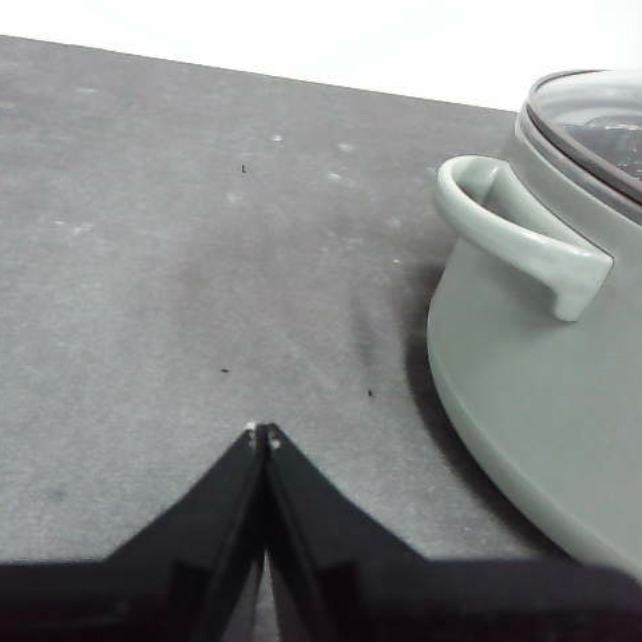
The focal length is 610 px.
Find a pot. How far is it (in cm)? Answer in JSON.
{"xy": [554, 314], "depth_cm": 19.3}
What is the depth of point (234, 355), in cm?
30.4
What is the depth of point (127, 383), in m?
0.28
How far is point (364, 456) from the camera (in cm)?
26.4
